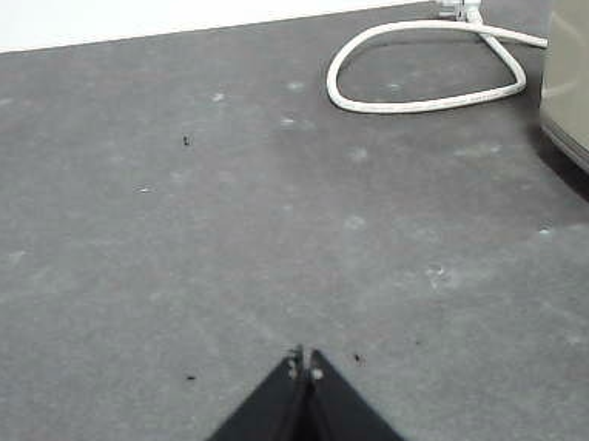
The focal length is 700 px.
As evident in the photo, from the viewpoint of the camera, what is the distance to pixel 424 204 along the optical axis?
40.6cm

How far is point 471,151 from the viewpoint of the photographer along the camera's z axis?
456mm

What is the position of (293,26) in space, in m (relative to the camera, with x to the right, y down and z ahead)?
(-0.001, -0.197, 0.715)

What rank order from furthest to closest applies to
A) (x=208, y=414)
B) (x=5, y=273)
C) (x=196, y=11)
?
(x=196, y=11), (x=5, y=273), (x=208, y=414)

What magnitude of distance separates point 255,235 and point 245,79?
0.806 feet

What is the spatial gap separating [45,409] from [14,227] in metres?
0.161

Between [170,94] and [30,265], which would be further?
[170,94]

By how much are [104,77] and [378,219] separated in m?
0.347

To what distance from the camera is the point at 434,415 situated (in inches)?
10.74

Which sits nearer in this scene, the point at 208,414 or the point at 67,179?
the point at 208,414

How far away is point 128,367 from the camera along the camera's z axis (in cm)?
31.1

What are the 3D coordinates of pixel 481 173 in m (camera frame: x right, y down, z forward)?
(0.116, -0.029, 0.431)

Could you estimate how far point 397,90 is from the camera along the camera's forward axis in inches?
22.04

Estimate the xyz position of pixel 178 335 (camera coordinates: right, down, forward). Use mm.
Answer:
(-54, 54, 327)

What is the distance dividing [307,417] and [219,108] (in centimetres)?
46.0

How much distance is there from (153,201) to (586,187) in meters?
0.259

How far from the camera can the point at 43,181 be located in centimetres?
47.1

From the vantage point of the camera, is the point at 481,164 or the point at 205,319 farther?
the point at 481,164

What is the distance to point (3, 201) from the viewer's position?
45.2 centimetres

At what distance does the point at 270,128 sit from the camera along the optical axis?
0.511m

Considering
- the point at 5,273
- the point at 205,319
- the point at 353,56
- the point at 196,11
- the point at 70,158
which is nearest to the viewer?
the point at 205,319

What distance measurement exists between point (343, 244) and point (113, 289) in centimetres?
12.3

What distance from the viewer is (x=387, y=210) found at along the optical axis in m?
0.405
